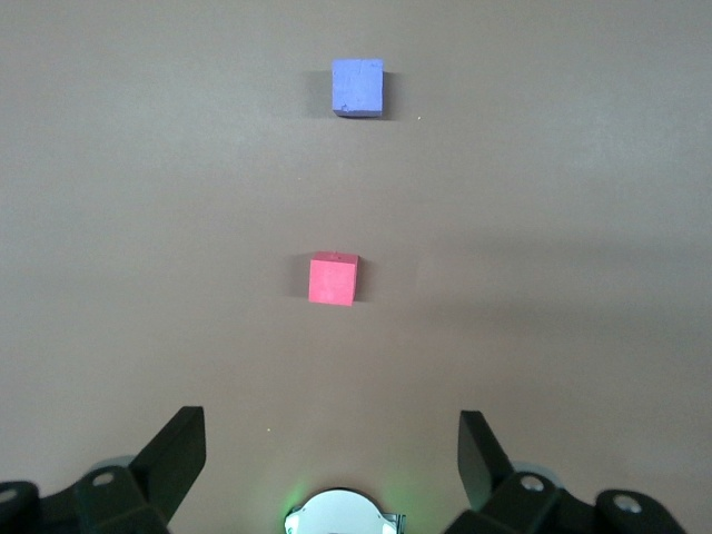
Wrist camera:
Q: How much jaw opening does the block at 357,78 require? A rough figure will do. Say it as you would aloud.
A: six centimetres
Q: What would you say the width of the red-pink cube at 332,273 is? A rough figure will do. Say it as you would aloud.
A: six centimetres
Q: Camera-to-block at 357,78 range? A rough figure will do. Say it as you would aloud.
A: fifty-two centimetres
